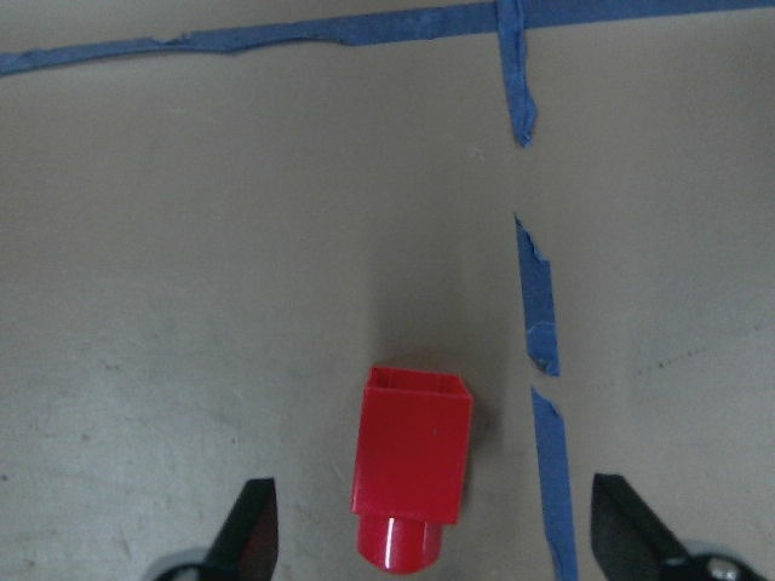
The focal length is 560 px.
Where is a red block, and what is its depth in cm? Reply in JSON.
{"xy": [415, 414], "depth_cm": 15.8}
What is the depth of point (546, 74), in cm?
18.6
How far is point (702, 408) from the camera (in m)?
0.190
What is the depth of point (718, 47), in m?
0.185
